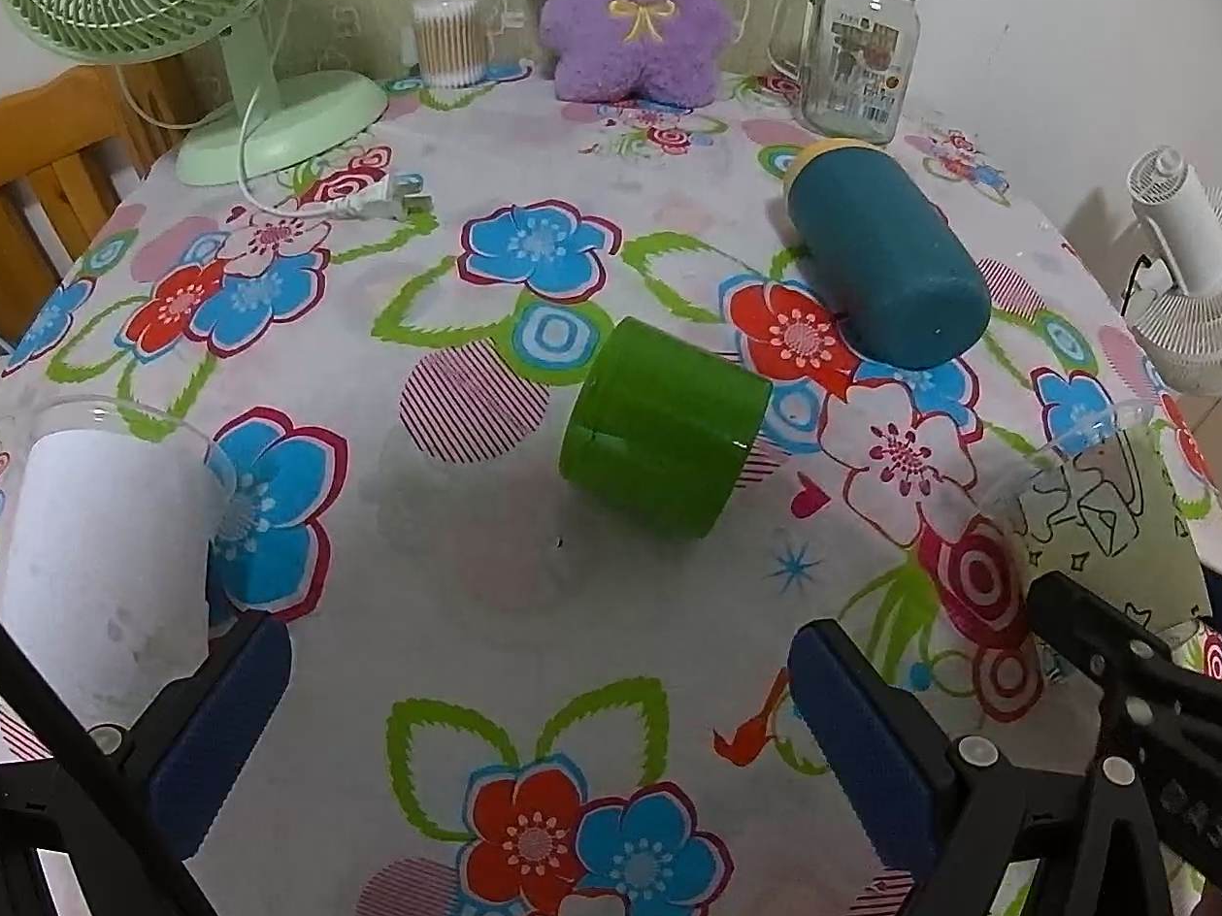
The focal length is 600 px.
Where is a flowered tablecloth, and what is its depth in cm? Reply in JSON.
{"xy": [511, 640], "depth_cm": 16.2}
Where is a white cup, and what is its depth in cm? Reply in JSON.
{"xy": [109, 544], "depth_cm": 12.0}
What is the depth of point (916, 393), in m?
0.21
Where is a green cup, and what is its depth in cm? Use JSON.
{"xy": [661, 438], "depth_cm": 14.9}
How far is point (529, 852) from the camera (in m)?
0.13
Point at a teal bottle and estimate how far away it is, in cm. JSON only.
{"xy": [884, 253], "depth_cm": 19.3}
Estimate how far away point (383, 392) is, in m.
0.22
